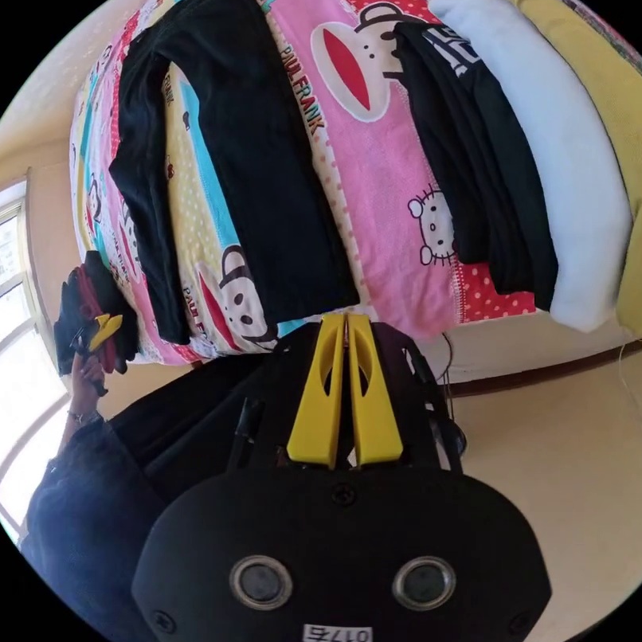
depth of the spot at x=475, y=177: 168 mm.
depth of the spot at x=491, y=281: 227 mm.
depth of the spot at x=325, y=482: 47 mm.
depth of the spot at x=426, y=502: 39 mm.
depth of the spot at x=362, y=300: 300 mm.
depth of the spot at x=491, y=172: 148 mm.
